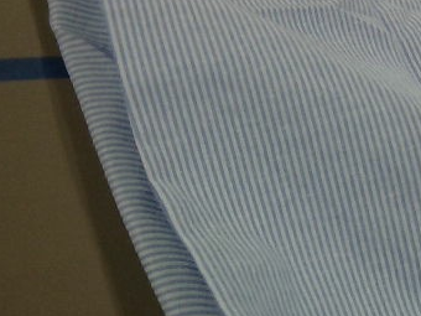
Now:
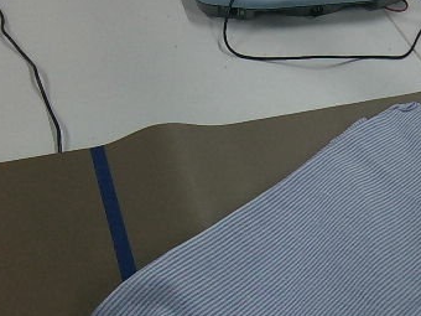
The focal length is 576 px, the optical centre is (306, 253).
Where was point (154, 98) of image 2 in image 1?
out of view
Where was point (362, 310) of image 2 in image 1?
out of view
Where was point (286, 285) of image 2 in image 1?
out of view
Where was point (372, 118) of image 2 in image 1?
out of view
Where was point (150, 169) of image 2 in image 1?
out of view
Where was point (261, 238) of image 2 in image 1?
out of view
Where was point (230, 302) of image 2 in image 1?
out of view
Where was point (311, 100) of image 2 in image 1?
out of view
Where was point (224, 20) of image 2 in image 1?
out of view
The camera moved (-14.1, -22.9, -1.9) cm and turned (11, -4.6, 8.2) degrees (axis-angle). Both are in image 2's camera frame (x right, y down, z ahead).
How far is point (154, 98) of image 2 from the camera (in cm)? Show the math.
In image 1: out of view, so can't triangulate
Depth ≈ 62.6 cm
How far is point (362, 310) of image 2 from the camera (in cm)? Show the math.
In image 1: out of view, so can't triangulate
Depth ≈ 37.5 cm
